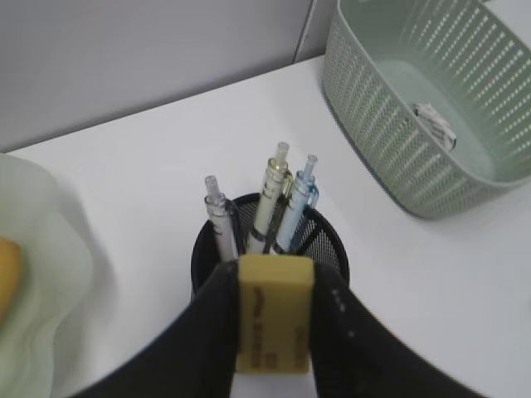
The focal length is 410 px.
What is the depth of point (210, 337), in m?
0.080
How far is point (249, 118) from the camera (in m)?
0.426
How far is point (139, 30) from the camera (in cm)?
34.9
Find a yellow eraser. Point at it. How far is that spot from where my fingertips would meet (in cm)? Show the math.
Where the fingertips would meet: at (274, 295), depth ≈ 12.0 cm
Yellow eraser: at (275, 282), depth ≈ 11.0 cm
Ahead = object depth − fingertip depth = 11.0 − 12.0 = -1.0 cm
Right of the fingertips ≈ 0.0 cm
Down from the fingertips ≈ -0.6 cm
Total distance = √(ahead² + right² + down²) = √((-1.0)² + 0.0² + (-0.6)²) = 1.2 cm
